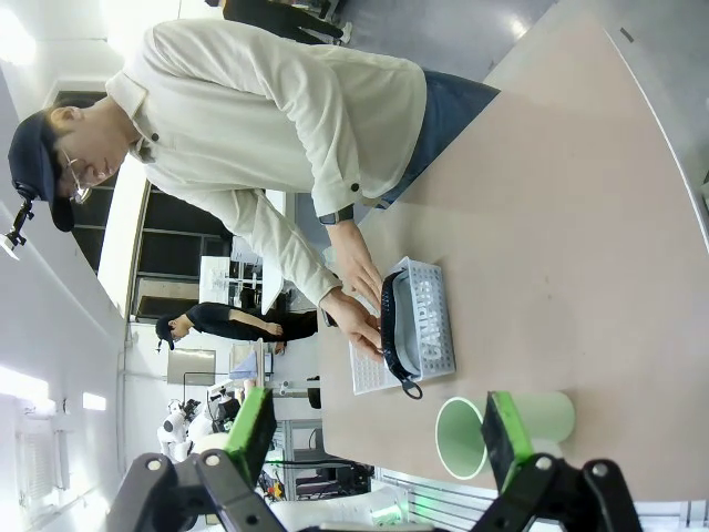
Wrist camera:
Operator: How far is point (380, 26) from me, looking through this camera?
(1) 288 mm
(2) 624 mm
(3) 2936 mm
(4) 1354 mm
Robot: (3)
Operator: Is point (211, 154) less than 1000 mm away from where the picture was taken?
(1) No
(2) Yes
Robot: (2)
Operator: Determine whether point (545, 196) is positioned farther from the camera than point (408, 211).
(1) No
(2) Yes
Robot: (1)
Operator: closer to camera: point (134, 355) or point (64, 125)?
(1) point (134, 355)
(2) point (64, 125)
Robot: (2)
